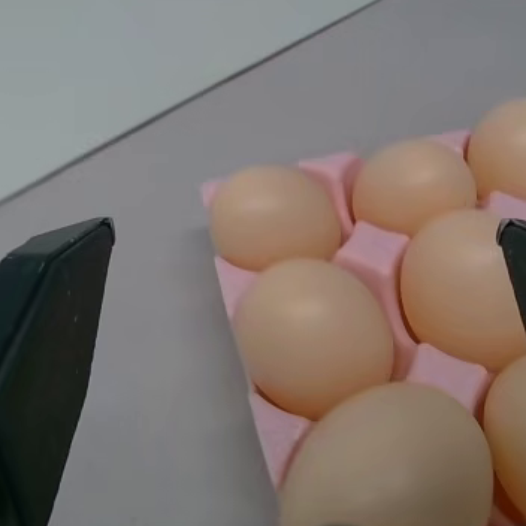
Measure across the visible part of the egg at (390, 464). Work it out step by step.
Physical span ≈ 4.2 cm
Opposite edges: (290, 464), (490, 464)
Apparent span = 490 - 290 = 200 px
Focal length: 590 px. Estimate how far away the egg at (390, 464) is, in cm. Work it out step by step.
Depth = focal length * physical span / apparent span = 590 * 4.2 / 200 = 12.4 cm
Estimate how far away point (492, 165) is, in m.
0.195
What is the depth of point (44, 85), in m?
0.296
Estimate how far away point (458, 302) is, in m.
0.150
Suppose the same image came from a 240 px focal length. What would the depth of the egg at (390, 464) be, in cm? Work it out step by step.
Depth = focal length * physical span / apparent span = 240 * 4.2 / 200 = 5.0 cm
